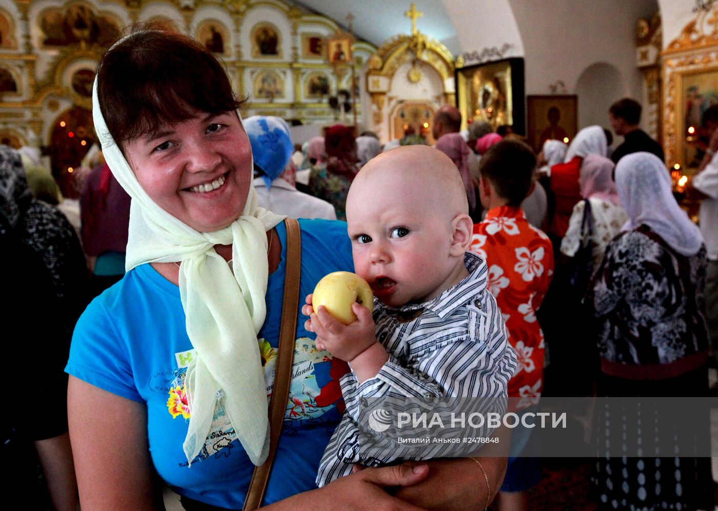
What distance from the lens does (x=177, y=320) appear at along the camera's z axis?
1.40 metres

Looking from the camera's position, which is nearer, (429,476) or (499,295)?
(429,476)

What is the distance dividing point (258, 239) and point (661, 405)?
8.46 ft

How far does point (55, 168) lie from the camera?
16.6m

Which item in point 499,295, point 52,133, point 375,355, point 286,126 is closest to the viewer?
point 375,355

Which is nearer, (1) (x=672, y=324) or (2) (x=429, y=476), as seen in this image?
(2) (x=429, y=476)

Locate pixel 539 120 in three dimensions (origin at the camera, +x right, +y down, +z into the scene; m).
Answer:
(3.26, -2.44, 10.82)

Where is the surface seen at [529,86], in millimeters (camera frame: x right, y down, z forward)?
(3035, -3007, 10688)

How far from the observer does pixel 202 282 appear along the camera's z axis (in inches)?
55.0

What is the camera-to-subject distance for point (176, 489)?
4.64 feet

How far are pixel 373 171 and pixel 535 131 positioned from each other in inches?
401

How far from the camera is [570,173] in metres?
4.86

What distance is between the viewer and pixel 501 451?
57.9 inches

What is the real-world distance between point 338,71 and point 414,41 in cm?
277

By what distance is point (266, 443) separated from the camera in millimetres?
1358

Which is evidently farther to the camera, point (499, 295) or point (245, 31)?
point (245, 31)

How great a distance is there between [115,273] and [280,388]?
3464mm

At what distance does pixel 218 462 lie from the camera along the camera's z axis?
135 cm

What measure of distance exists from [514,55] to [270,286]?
1021cm

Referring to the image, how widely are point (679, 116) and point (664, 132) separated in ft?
1.12

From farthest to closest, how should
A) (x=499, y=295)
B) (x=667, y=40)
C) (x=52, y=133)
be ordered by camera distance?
1. (x=52, y=133)
2. (x=667, y=40)
3. (x=499, y=295)

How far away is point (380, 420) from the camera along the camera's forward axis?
4.04 ft

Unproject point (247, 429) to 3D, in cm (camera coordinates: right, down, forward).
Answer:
(-24, 38, 132)
